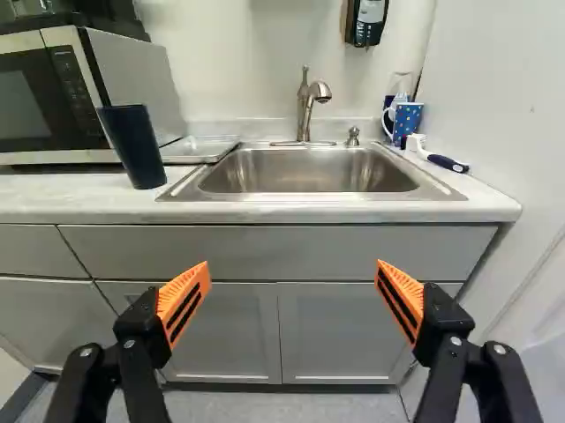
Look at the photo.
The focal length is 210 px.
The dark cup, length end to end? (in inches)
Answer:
6.7 inches
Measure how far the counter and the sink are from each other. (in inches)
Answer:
19.2 inches
